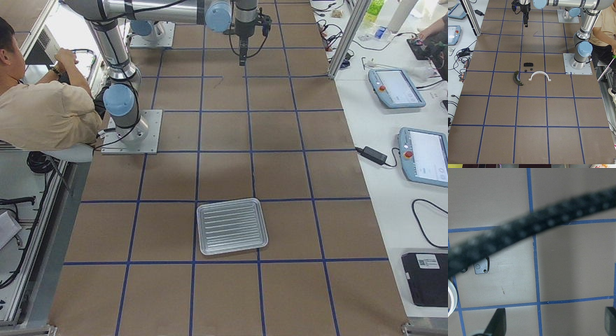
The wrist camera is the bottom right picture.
- Give the lateral move that would center the gripper on the black plate @ (482, 268). Measure in m. Number only. Use signs: + is right.
= -0.18
- What distance along the pointing axis separates the jaws from the black plate @ (482, 268)? Measure in m. Number only.
= 0.30
